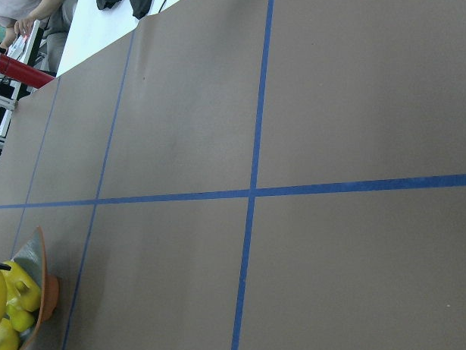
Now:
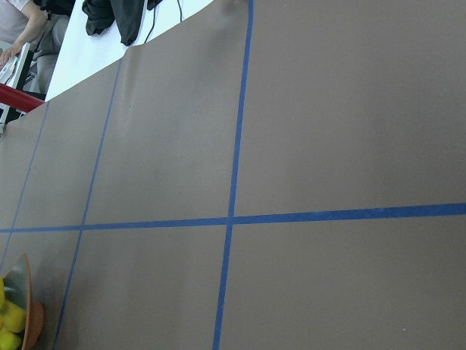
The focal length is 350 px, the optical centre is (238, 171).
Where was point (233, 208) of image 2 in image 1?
[255, 180]
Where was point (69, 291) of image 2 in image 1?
[84, 266]
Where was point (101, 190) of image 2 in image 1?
[115, 164]
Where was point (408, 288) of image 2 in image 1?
[450, 262]
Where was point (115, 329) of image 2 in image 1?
[131, 303]
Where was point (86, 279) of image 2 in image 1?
[101, 254]
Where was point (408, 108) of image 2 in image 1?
[451, 70]
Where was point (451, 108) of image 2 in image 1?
out of view
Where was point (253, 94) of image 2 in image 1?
[276, 61]
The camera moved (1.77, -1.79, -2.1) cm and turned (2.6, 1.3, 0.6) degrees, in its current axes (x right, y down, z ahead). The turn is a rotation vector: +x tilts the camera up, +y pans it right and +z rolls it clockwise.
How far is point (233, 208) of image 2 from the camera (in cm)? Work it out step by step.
Same point in image 1: (255, 180)
Lens distortion: small
Without the rotation = (255, 180) rotated by (-2.6, -1.3, -0.6) degrees = (247, 196)
Parallax in x = 247 − 233 = 14 px
Pixels from centre = 247 − 238 = 9 px
Depth = (focal length × move right − pixels from centre × move ahead) ÷ parallax = (350 × 1.77 − 9 × (-2.1)) ÷ 14 = (619.5 − (-18.9)) ÷ 14 = 638.4 ÷ 14 = 45.6 cm
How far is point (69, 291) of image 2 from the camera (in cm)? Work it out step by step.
Same point in image 1: (84, 266)
Lens distortion: small
Without the rotation = (84, 266) rotated by (-2.6, -1.3, -0.6) degrees = (73, 286)
Parallax in y = 286 − 291 = -5 px, too small to triangulate
Depth ≈ 66.8 cm
